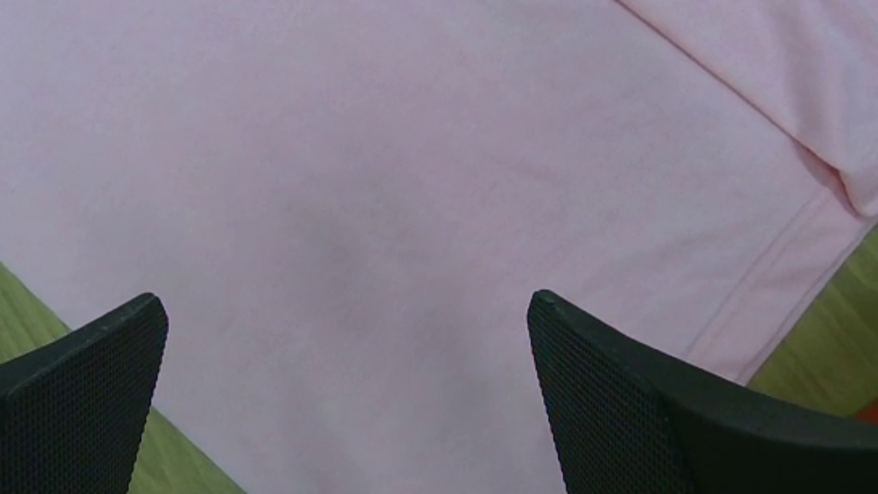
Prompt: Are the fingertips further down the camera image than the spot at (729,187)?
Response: yes

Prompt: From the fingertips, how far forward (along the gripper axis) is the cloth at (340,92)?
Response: 14.4 cm

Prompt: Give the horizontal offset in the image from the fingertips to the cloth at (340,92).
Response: left: 0.5 cm

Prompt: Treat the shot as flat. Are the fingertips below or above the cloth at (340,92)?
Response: below

